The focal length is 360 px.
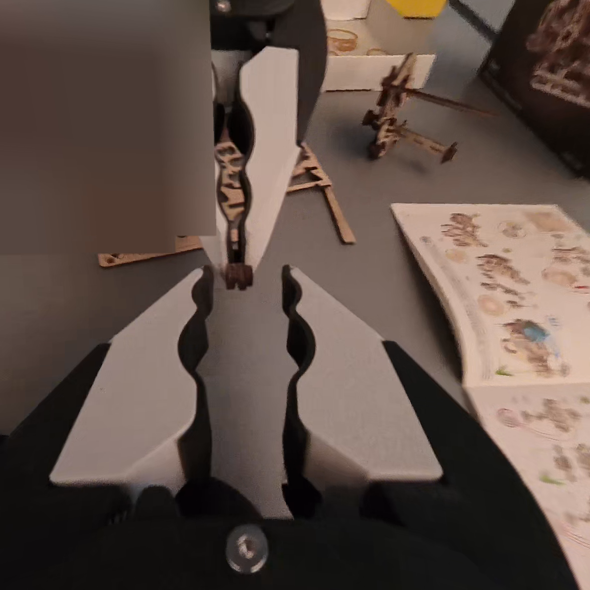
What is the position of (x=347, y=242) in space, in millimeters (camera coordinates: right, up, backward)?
(35, 37, -266)

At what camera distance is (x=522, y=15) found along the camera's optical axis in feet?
1.273

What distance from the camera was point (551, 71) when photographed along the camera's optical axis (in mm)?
367

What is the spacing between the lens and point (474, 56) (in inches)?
18.95

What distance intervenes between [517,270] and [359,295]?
4.22 inches

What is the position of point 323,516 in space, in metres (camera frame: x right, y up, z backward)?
(0.004, -0.035, -0.057)

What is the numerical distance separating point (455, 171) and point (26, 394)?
1.187 feet

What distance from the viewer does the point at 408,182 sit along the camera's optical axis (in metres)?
0.319

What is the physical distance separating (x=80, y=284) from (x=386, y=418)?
208mm

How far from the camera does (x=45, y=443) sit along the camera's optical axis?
6.3cm

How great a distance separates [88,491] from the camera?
57 mm

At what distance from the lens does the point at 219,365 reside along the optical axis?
0.199 metres

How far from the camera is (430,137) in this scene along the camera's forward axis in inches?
14.32

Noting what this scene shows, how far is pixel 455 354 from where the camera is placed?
0.229m

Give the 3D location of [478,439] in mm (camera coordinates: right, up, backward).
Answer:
(35, -28, -74)
